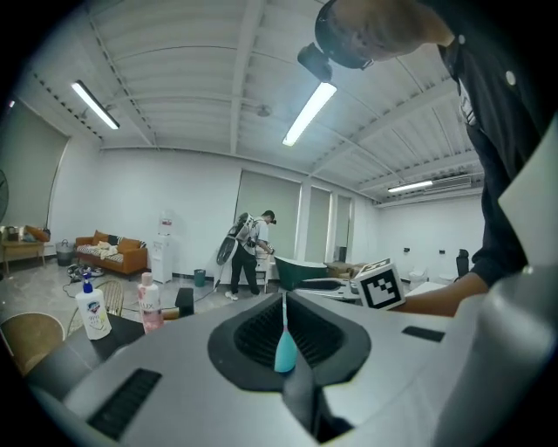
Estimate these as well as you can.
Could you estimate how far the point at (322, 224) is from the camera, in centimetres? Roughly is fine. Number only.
344

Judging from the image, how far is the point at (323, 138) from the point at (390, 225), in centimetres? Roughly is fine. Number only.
383

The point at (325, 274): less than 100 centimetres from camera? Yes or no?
no

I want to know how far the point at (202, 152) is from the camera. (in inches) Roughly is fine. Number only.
97

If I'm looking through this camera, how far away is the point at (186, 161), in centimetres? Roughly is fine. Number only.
233

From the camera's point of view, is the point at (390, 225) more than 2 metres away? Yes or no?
yes

